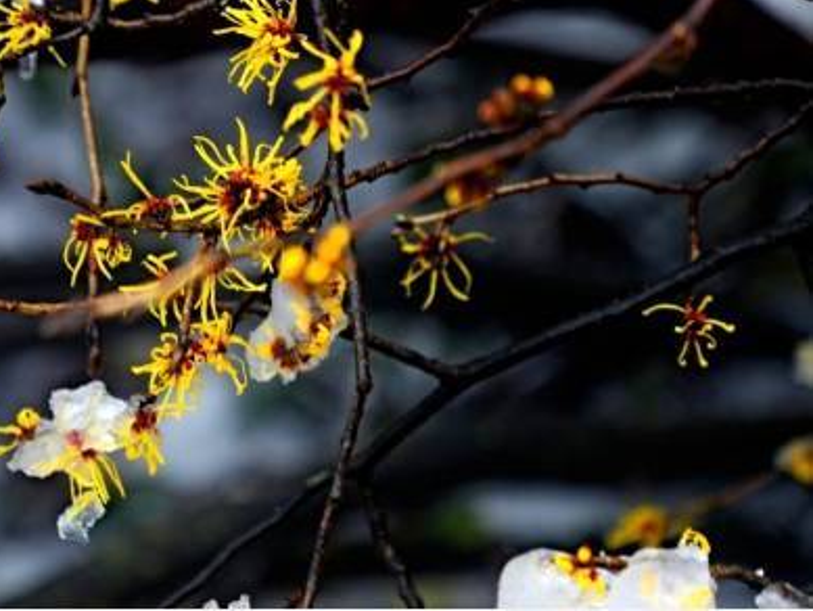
Let me know the depth of the yellow flower at <189, 291>. Answer in a sentence.

The camera is 61 centimeters from the yellow flower at <189, 291>.

What's the camera's distance to pixel <329, 302>? Tell me briefly.

Depth: 62 centimeters.

What distance is the yellow flower cluster at <247, 191> from the camera at? Answer in a sentence.

The camera is 62 centimeters from the yellow flower cluster at <247, 191>.

What's the camera's distance to pixel <118, 430>? Tell me briefly.

Approximately 63 centimeters.

Compute the depth of pixel <78, 404> in camera coordinates. Tell me briefly.

Roughly 64 centimeters from the viewpoint.

Report the depth value at pixel <134, 434>. Answer in a sentence.

It's 63 centimeters away.

